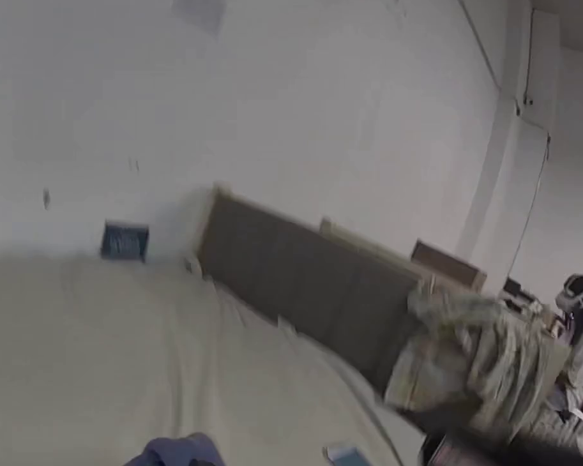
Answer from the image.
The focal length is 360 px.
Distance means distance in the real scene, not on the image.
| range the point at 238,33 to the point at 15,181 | 97.3 cm |
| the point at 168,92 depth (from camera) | 115.9 cm |
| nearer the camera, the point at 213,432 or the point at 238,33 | The point at 213,432 |
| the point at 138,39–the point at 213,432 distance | 114.1 cm |
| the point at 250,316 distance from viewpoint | 99.1 cm |
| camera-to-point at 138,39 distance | 101.9 cm |
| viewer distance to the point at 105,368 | 51.5 cm |
